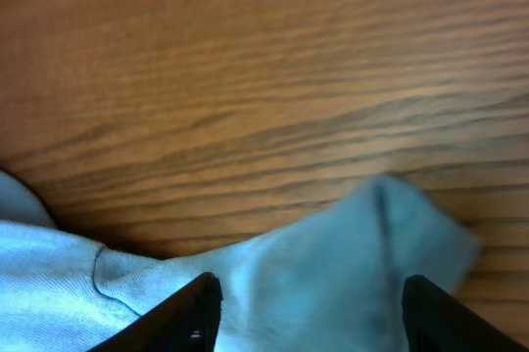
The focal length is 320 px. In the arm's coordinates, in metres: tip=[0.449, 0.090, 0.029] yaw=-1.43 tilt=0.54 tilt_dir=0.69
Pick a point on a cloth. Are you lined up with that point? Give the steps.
Cloth: at (312, 278)
Spot straight below the gripper: (334, 265)
Error right in the picture ≈ -0.009 m
Error up in the picture ≈ -0.005 m
Picture right, in the arm's axes = (cos(yaw), sin(yaw)) = (cos(-1.43), sin(-1.43)) = (0.140, -0.990)
Picture up, in the arm's axes = (-sin(yaw), cos(yaw)) = (0.990, 0.140)
Move = error right × picture right + error up × picture up = -0.009 × (0.140, -0.990) + (-0.005) × (0.990, 0.140) = (-0.006, 0.008) m
Goal = tip + move = (0.449, 0.090) + (-0.006, 0.008) = (0.443, 0.098) m
Distance to move = √((-0.006)² + 0.008²) = 0.010 m
Lined up (within 0.02 m)? 0.010 < 0.02, so yes
